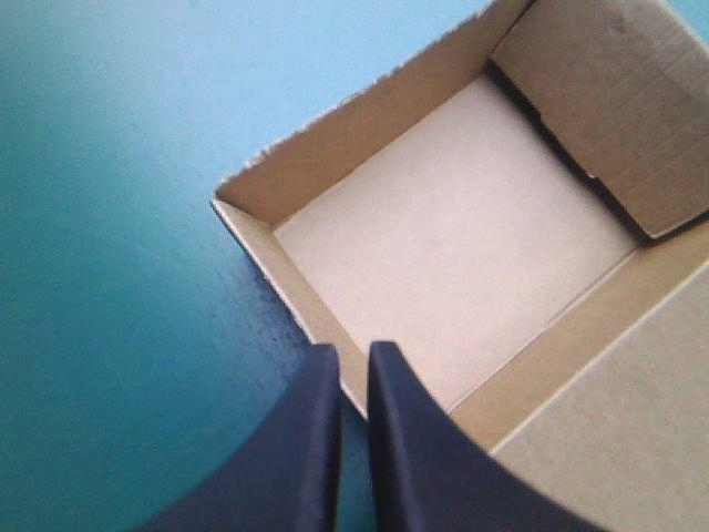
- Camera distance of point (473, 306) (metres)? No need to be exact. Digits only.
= 0.39
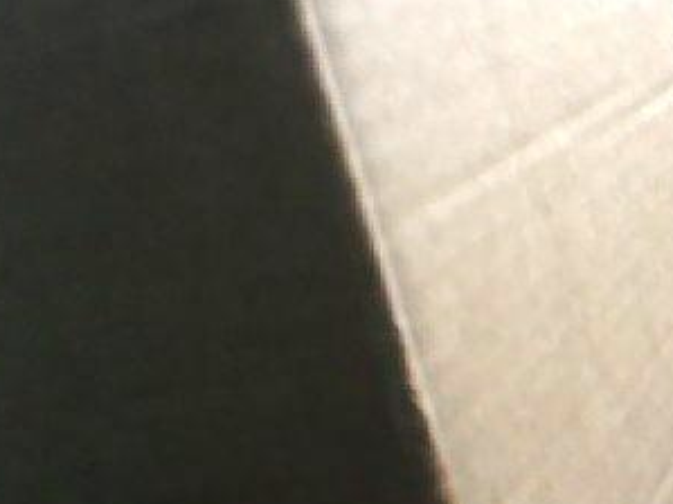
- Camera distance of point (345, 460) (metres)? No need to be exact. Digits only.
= 0.11
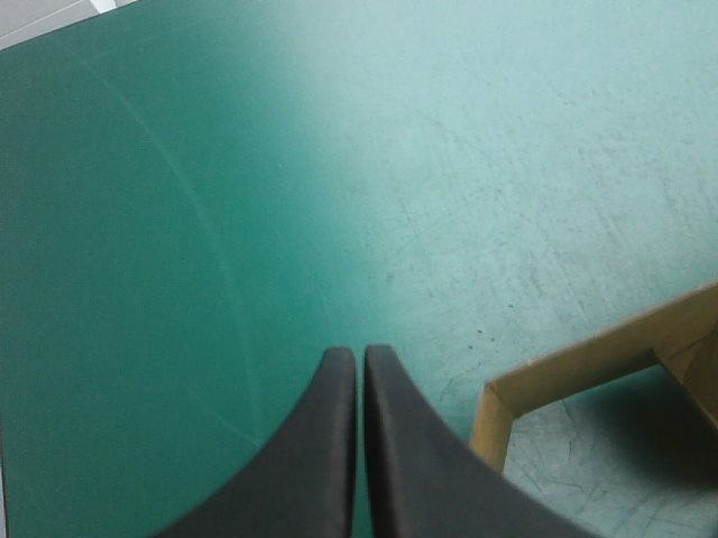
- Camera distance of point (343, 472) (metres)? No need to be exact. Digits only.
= 0.07
